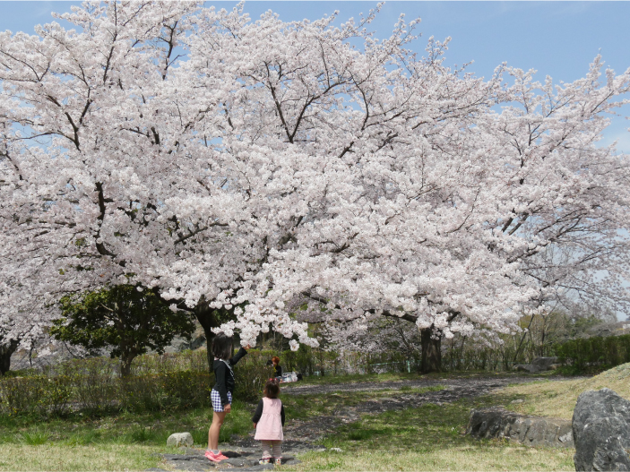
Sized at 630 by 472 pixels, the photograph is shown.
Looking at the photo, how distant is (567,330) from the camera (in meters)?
27.7

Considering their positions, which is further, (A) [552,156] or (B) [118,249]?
(A) [552,156]

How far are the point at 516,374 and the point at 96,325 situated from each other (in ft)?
52.1

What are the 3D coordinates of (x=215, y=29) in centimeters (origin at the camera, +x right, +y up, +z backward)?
(-278, 577, -1396)

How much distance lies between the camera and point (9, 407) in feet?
33.8

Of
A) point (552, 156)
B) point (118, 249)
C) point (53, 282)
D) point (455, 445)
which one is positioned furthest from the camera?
point (552, 156)

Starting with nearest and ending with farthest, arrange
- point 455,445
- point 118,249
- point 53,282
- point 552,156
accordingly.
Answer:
point 455,445, point 118,249, point 53,282, point 552,156

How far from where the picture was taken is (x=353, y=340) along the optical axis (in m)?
22.7

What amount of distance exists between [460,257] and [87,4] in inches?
420

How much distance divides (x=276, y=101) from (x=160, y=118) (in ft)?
11.4

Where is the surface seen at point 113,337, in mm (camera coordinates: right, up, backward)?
(-6612, -3320, -16305)

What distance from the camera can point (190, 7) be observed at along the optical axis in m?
11.4

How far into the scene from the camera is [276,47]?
12.0 metres

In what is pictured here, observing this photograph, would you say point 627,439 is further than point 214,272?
No

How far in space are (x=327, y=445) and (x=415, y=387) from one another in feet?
28.4

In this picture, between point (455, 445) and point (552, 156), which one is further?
point (552, 156)

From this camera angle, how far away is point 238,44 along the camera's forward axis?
13.1m

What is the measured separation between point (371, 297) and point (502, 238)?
422cm

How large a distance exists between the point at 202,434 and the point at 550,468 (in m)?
5.10

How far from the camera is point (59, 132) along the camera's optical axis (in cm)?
920

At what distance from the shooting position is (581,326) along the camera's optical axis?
2856cm

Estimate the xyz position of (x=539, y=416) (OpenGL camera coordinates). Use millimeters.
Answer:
(3945, -3176, -9000)

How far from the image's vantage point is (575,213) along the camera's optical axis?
1826 centimetres
